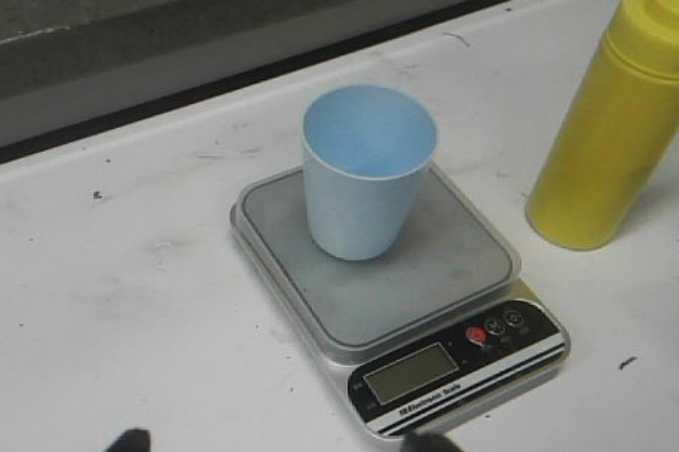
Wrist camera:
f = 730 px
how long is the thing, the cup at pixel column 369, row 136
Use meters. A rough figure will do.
0.10 m

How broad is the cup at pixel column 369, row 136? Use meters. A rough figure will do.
0.06 m

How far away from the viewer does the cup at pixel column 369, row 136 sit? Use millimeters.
431 mm

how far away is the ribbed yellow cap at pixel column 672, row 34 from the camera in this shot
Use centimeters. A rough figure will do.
38 cm

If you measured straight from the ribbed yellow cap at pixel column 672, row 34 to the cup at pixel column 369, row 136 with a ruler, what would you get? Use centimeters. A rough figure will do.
16 cm

